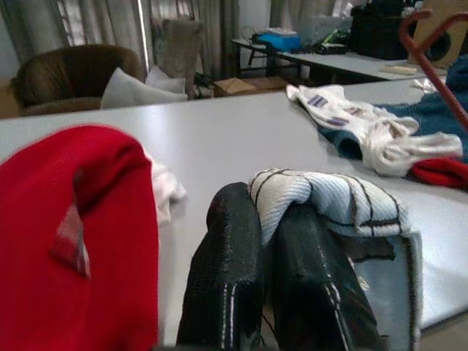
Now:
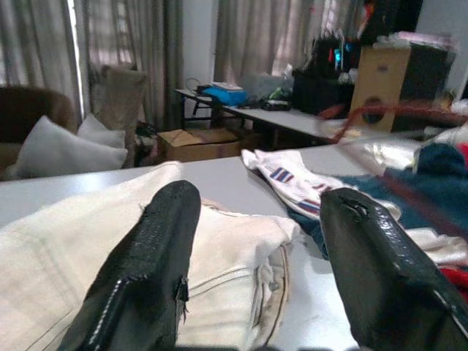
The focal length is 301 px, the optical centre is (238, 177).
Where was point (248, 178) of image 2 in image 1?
[290, 108]
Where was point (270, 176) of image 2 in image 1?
[307, 103]
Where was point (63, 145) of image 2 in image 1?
[135, 91]
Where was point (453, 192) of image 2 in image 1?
out of view
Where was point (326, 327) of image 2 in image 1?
hidden
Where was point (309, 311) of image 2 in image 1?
hidden
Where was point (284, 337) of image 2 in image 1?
hidden
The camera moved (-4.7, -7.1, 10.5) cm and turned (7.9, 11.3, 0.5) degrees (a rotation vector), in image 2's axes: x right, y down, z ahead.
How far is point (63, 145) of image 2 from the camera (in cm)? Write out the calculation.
Same point in image 1: (135, 91)
Lens distortion: small
Corrected for the turn = (135, 91) rotated by (-7.9, -11.3, -0.5) degrees = (67, 130)
Shift in y = 130 - 145 = -15 px
Pixels from centre = 130 - 177 = -47 px
Depth = (focal length × move down - pixels from centre × move ahead) / shift = (301 × (-7.1) - (-47) × 10.5) / (-15) = (-2137.1 - (-493.5)) / (-15) = -1643.6 / (-15) = 109.6 cm
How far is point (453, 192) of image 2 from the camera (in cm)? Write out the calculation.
Same point in image 1: out of view, so can't triangulate
Depth by eye ≈ 45.7 cm
